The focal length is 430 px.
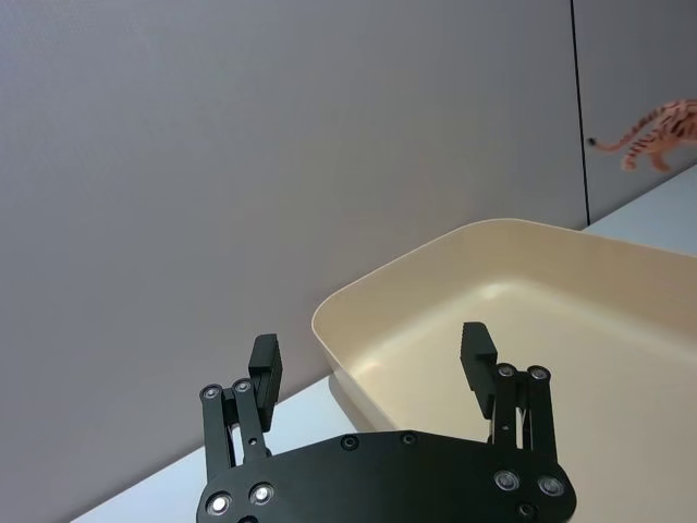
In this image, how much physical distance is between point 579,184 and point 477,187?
175 millimetres

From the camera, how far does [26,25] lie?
9.83 inches

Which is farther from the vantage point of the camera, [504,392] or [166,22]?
[166,22]

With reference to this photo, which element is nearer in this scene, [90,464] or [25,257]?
[25,257]

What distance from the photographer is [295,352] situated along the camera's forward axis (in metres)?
0.399

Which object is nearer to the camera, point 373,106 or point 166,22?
point 166,22

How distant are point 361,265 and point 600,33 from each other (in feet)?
1.251

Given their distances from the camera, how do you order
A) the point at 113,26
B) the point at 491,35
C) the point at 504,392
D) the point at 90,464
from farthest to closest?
the point at 491,35, the point at 90,464, the point at 113,26, the point at 504,392

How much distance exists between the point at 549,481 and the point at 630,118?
584 millimetres

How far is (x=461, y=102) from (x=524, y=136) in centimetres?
10.0

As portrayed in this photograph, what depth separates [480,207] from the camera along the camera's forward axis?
0.466 metres

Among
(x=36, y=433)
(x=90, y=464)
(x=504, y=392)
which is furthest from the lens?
(x=90, y=464)

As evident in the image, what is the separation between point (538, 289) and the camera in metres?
0.432

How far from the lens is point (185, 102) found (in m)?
0.300

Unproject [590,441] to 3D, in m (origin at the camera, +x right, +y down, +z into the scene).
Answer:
(0.161, 0.125, 0.284)

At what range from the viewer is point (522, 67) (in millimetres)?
440

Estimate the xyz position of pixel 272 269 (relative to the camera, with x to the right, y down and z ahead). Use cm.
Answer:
(-6.6, 1.2, 36.6)

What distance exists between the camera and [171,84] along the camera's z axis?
0.962 ft

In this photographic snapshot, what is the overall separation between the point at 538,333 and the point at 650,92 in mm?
392

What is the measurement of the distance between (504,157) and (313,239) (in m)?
0.235

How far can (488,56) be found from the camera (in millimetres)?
417

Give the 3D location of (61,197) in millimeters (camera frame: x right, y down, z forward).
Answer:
(-189, -38, 279)

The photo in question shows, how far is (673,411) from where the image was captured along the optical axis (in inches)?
11.32
